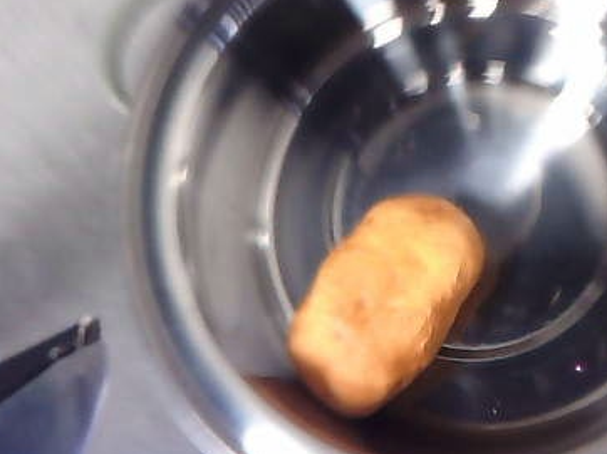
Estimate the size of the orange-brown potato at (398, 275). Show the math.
Real size ≈ 9.1 cm
Endpoints: (324, 400), (445, 198)
Size in pixels = √((445 − 324)² + (400 − 198)²) = 235 px
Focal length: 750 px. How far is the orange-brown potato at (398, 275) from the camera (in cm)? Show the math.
Distance = focal length × real size ÷ size in pixels = 750 × 9.1 ÷ 235 = 29.0 cm
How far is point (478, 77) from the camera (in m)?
0.353
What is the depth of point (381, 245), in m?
0.286
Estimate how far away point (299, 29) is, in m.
0.312
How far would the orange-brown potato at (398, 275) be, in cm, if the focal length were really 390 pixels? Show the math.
Distance = focal length × real size ÷ size in pixels = 390 × 9.1 ÷ 235 = 15.1 cm
